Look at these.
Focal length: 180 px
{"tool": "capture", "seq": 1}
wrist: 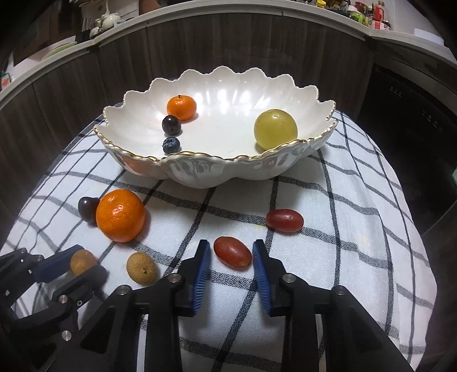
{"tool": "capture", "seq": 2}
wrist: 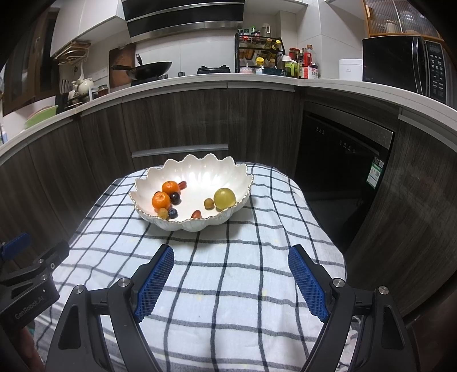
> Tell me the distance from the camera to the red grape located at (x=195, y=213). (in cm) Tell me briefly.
It's 35.9 cm away.
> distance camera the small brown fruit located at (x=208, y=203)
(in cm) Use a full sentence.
The camera is 38.8 cm from the small brown fruit located at (x=208, y=203).
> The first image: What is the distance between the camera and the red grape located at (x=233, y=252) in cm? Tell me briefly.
The red grape located at (x=233, y=252) sits about 11.2 cm away.
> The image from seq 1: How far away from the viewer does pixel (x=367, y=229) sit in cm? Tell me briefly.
12.6 cm, roughly.
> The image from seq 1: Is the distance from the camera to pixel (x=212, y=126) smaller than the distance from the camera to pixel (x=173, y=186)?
no
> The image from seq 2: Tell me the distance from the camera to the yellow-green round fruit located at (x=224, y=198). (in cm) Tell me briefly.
Close to 36.5 cm.
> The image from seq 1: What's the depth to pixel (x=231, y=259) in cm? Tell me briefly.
Maybe 11.2 cm.
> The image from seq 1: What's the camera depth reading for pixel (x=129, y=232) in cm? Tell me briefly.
Its depth is about 11.6 cm.
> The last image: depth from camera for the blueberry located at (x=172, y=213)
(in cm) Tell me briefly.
Around 36.5 cm.
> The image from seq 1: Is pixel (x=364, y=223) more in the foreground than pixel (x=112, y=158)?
yes
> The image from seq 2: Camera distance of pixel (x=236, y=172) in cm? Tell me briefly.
The depth is 45.2 cm.
